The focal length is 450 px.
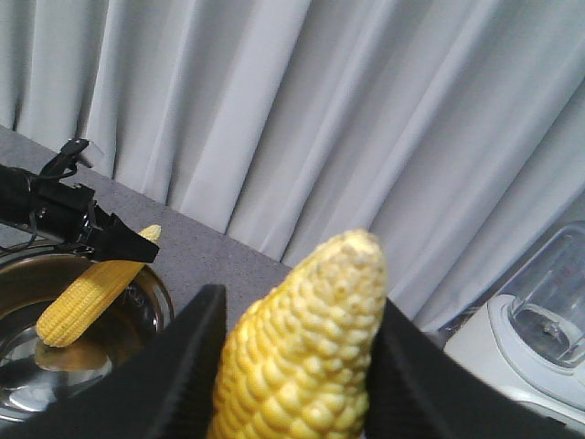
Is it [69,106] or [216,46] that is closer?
[216,46]

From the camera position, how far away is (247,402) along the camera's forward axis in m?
0.090

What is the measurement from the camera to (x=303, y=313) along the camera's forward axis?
9.2cm

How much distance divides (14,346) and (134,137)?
17.30 inches

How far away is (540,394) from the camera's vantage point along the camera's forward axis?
63.0 cm

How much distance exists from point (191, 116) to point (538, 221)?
1.975ft

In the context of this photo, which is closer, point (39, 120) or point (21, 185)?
point (21, 185)

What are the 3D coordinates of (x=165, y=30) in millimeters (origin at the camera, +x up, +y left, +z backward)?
(292, 208, -751)

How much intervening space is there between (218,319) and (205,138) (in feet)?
2.446

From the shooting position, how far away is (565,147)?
0.673 metres

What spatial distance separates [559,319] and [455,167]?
283mm

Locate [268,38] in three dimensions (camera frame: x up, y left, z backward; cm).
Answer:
(25.5, 3.6, -68.5)

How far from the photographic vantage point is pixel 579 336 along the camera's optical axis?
26.97 inches

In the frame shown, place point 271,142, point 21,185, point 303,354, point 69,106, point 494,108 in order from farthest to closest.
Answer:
point 69,106
point 271,142
point 494,108
point 21,185
point 303,354

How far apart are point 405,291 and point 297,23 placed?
50.8 centimetres

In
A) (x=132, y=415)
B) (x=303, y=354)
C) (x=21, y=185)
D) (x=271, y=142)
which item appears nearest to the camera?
(x=132, y=415)

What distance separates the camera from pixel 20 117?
3.003ft

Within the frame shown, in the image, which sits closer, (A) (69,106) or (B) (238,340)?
(B) (238,340)

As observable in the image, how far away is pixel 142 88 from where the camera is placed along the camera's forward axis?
82.2cm

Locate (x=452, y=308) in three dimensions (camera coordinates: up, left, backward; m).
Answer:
(-0.188, -0.296, -0.842)

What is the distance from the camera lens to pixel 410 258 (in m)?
0.832

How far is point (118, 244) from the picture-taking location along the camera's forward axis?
502mm
